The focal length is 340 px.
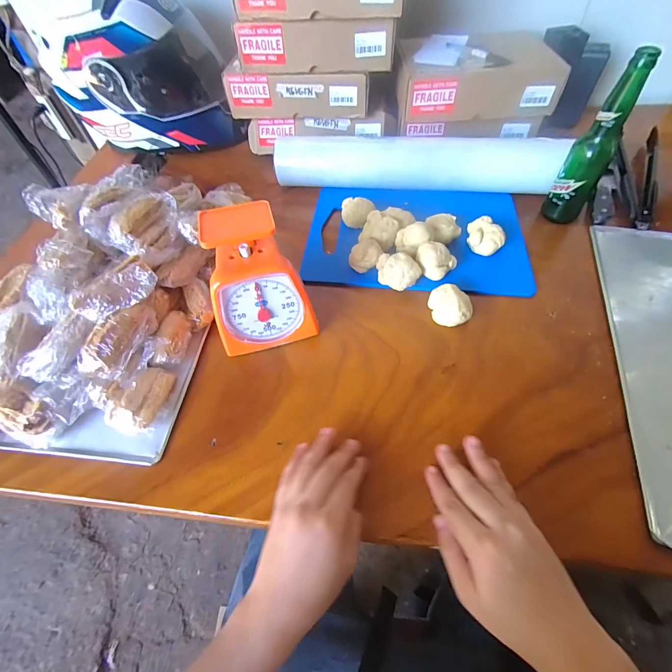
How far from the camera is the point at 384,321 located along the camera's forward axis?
46.4cm

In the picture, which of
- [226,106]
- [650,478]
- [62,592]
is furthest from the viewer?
[62,592]

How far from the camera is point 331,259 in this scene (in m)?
0.53

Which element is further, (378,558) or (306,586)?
(378,558)

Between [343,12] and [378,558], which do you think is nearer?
[343,12]

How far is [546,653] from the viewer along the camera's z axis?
0.777 ft

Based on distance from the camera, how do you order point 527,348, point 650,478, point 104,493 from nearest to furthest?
point 650,478 < point 104,493 < point 527,348

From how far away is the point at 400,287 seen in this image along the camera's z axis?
47.4cm

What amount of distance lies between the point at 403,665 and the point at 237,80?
93.3 centimetres

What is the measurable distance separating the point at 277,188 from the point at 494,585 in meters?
0.67

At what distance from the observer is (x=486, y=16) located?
761mm

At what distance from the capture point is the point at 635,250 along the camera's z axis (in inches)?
20.47

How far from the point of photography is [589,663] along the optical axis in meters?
0.23

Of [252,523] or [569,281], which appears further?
[569,281]

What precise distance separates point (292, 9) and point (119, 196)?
0.39m

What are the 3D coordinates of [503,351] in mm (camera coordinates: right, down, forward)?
(210, 20, 426)

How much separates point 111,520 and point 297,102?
122.4 centimetres

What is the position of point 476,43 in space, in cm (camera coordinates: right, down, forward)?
(25.6, -53.5, 62.2)

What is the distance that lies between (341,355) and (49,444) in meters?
0.34

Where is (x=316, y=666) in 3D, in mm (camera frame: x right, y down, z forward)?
(-24, 403, 415)

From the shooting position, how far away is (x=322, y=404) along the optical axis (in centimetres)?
40.1

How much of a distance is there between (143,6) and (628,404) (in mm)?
921

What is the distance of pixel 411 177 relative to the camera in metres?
0.60
